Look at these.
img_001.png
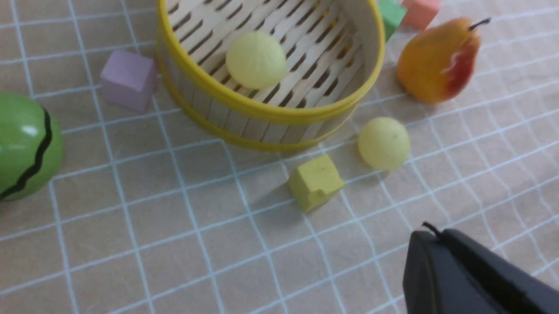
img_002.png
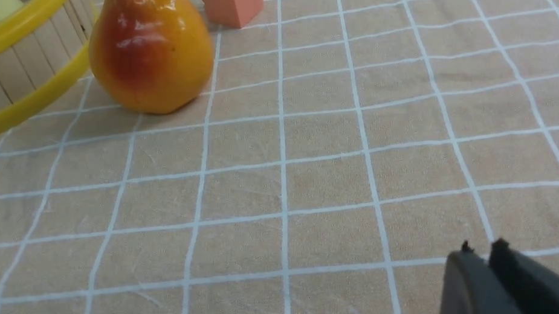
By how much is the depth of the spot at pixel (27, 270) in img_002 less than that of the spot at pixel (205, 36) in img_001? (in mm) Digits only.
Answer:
92
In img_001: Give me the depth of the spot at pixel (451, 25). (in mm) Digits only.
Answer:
422
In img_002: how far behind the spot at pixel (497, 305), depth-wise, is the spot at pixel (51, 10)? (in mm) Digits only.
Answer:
286
